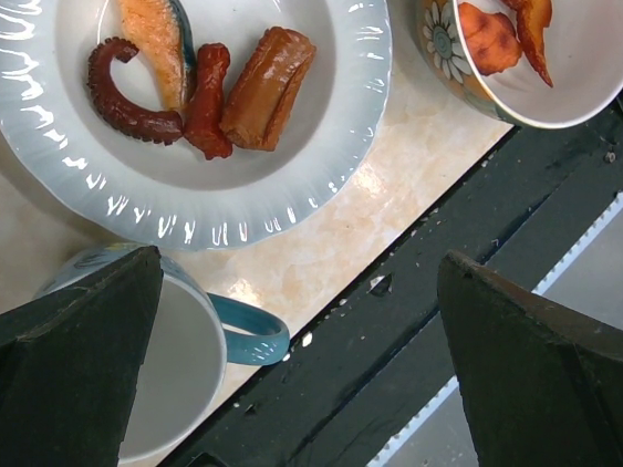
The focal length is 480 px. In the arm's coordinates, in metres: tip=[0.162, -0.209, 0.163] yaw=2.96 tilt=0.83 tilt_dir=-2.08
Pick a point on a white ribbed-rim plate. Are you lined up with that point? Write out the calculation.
White ribbed-rim plate: at (177, 201)
Where the gripper would land if lowered straight down: (222, 216)
Gap right in the image ≈ -0.024 m
Gap up in the image ≈ 0.009 m
Image right, in the arm's axes = (cos(yaw), sin(yaw)) = (cos(2.96), sin(2.96)) = (-0.984, 0.181)
Image up, in the arm's axes = (-sin(yaw), cos(yaw)) = (-0.181, -0.984)
Move = gap right × image right + gap up × image up = -0.024 × (-0.984, 0.181) + 0.009 × (-0.181, -0.984) = (0.022, -0.013) m
New position = tip + move = (0.162, -0.209) + (0.022, -0.013) = (0.184, -0.222) m
Distance to move = √(0.022² + (-0.013)²) = 0.026 m
Lined up (within 0.02 m)? 0.026 ≥ 0.02, so no
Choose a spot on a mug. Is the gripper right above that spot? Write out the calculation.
Mug: at (190, 350)
Where the gripper would land if lowered straight down: (222, 216)
Gap right in the image ≈ -0.026 m
Gap up in the image ≈ -0.048 m
Image right, in the arm's axes = (cos(yaw), sin(yaw)) = (cos(2.96), sin(2.96)) = (-0.984, 0.181)
Image up, in the arm's axes = (-sin(yaw), cos(yaw)) = (-0.181, -0.984)
Move = gap right × image right + gap up × image up = -0.026 × (-0.984, 0.181) + (-0.048) × (-0.181, -0.984) = (0.034, 0.043) m
New position = tip + move = (0.162, -0.209) + (0.034, 0.043) = (0.196, -0.166) m
Distance to move = √(0.034² + 0.043²) = 0.055 m
Lined up (within 0.02 m)? 0.055 ≥ 0.02, so no
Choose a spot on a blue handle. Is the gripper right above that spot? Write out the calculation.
Blue handle: at (258, 348)
Where the gripper would land if lowered straight down: (222, 216)
Gap right in the image ≈ 0.006 m
Gap up in the image ≈ -0.054 m
Image right, in the arm's axes = (cos(yaw), sin(yaw)) = (cos(2.96), sin(2.96)) = (-0.984, 0.181)
Image up, in the arm's axes = (-sin(yaw), cos(yaw)) = (-0.181, -0.984)
Move = gap right × image right + gap up × image up = 0.006 × (-0.984, 0.181) + (-0.054) × (-0.181, -0.984) = (0.004, 0.054) m
New position = tip + move = (0.162, -0.209) + (0.004, 0.054) = (0.166, -0.155) m
Distance to move = √(0.004² + 0.054²) = 0.054 m
Lined up (within 0.02 m)? 0.054 ≥ 0.02, so no
